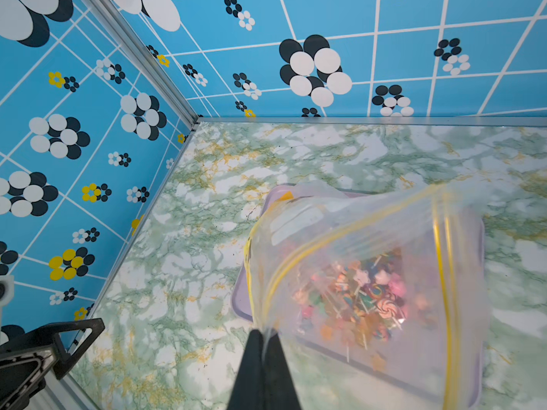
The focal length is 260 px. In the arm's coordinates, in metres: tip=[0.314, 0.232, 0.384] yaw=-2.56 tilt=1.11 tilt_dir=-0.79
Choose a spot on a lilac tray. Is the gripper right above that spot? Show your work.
Lilac tray: pixel (241, 300)
Going straight down, the gripper lands at: (350, 380)
Gap right in the image ≈ -0.176 m
Gap up in the image ≈ 0.118 m
Image right, in the arm's axes = (cos(yaw), sin(yaw)) = (cos(-2.56), sin(-2.56)) = (-0.836, -0.549)
Image up, in the arm's axes = (-sin(yaw), cos(yaw)) = (0.549, -0.836)
Move = gap right × image right + gap up × image up = -0.176 × (-0.836, -0.549) + 0.118 × (0.549, -0.836) = (0.212, -0.002) m
Target = tip + move = (0.314, 0.232) + (0.212, -0.002) = (0.526, 0.230) m
Length of the move = √(0.212² + (-0.002)²) = 0.212 m
Lined up (within 0.02 m)? 0.212 ≥ 0.02, so no
